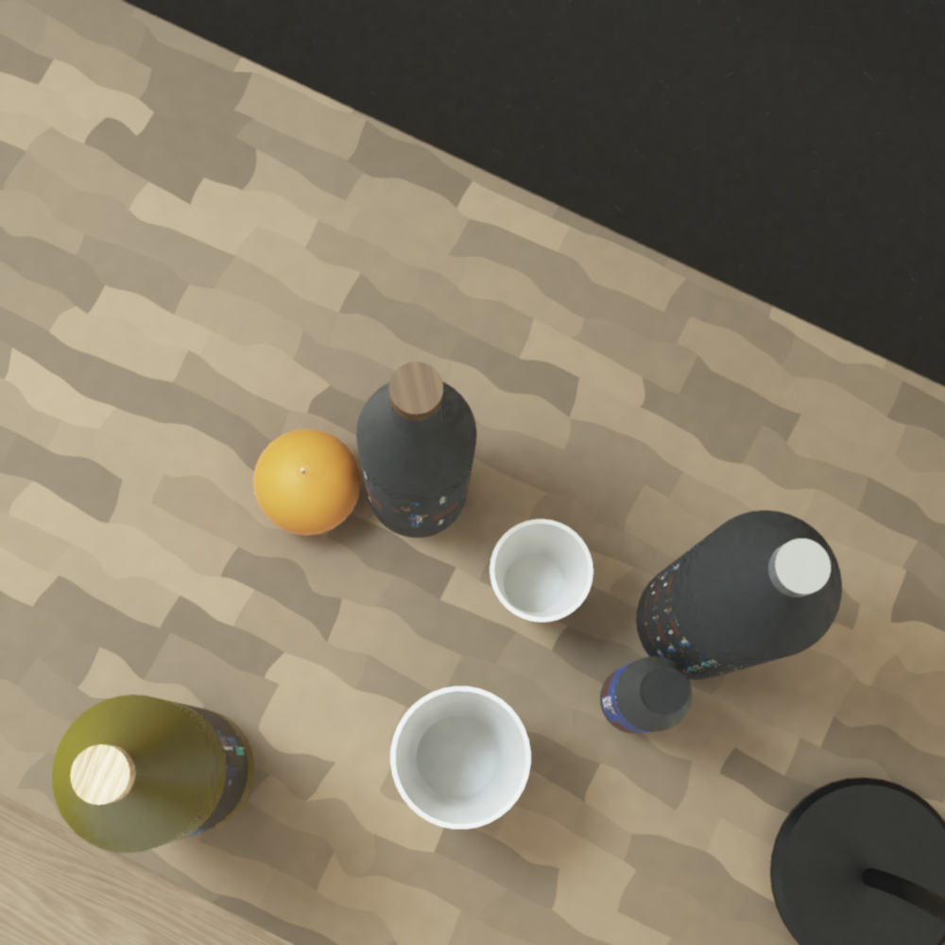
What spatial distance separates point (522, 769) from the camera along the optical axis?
0.949 meters

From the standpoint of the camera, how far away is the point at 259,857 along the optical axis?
3.386 feet

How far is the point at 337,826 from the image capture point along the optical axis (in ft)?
3.406

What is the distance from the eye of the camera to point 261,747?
1.047 metres

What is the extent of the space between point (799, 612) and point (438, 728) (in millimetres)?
340

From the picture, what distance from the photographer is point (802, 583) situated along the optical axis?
77.0cm

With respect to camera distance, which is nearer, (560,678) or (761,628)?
(761,628)

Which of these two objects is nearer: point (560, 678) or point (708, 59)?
point (560, 678)

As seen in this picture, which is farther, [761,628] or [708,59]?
[708,59]

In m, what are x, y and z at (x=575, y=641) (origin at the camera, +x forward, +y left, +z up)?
(1.070, -0.077, -0.126)

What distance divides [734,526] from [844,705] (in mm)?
292

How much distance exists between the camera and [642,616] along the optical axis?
1.046 metres

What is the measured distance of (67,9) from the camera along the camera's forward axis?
1.155 metres

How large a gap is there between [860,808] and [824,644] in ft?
0.399

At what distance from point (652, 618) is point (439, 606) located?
0.166m

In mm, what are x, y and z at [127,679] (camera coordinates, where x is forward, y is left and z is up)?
(1053, 253, -152)

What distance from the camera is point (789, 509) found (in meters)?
1.096
